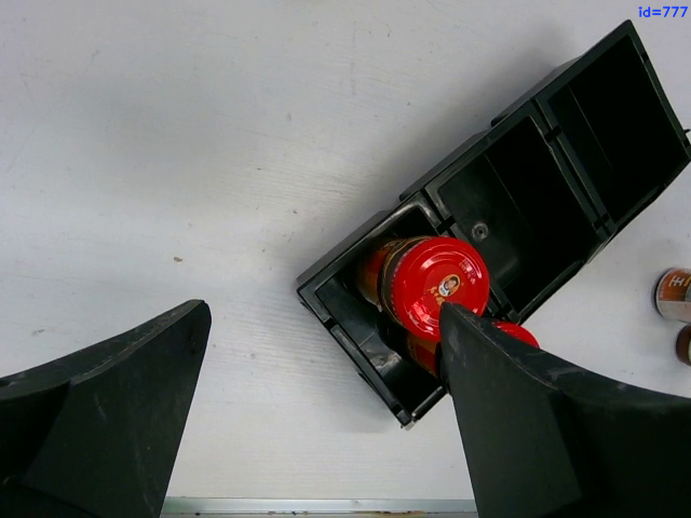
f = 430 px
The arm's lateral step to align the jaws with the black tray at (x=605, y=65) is twenty-five centimetres to the right.
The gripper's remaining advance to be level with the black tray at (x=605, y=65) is thirty-one centimetres.
